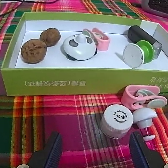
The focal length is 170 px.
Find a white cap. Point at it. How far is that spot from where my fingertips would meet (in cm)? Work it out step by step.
Where the fingertips would meet: at (95, 136), depth ≈ 13.1 cm
White cap: at (117, 121), depth ≈ 14.0 cm
Forward = object depth − fingertip depth = 14.0 − 13.1 = 0.9 cm
Right of the fingertips ≈ 1.8 cm
Down from the fingertips ≈ -1.0 cm
Distance = √(forward² + right² + down²) = √(0.9² + 1.8² + (-1.0)²) = 2.2 cm
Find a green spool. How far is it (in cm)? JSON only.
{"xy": [138, 51], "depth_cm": 20.4}
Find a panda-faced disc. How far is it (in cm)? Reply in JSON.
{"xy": [79, 46], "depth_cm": 21.0}
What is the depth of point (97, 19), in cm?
26.2
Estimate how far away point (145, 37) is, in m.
0.247
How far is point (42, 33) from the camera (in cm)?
21.4
